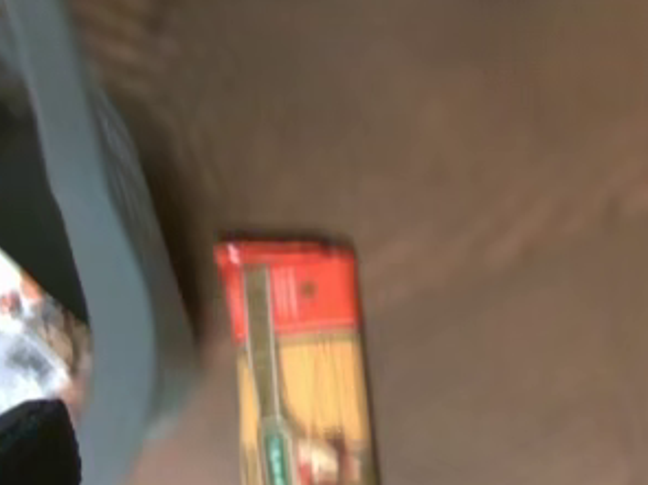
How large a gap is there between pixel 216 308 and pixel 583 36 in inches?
13.48

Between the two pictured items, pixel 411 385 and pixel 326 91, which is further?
pixel 326 91

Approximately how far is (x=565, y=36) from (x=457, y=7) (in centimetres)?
8.8

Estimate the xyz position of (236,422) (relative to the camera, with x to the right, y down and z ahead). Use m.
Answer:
(-0.054, 0.117, 0.493)

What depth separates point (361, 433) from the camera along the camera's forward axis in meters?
0.457

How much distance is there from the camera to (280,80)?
542 mm

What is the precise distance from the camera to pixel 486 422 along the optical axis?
0.475 metres

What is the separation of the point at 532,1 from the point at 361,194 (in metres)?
0.209

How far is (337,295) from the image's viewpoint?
18.55 inches

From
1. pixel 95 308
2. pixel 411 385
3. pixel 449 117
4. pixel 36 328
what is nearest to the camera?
pixel 95 308

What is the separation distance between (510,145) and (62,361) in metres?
0.323

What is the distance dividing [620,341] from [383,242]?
18.1 centimetres

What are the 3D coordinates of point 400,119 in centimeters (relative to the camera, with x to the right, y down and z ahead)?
(5.8, -9.2, 52.7)

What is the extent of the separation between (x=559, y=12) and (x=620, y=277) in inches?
8.50

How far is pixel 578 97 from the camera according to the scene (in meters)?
0.516

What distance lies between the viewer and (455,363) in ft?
1.592

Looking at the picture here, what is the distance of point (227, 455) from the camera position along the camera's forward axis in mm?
489

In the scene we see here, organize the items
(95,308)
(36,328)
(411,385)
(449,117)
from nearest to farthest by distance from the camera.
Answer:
(95,308) < (36,328) < (411,385) < (449,117)

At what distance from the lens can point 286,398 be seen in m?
0.452

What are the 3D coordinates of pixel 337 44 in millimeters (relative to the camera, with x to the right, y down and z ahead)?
(11, -151, 544)

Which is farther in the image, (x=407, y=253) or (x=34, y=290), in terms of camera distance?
(x=407, y=253)

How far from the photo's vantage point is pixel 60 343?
0.375 m
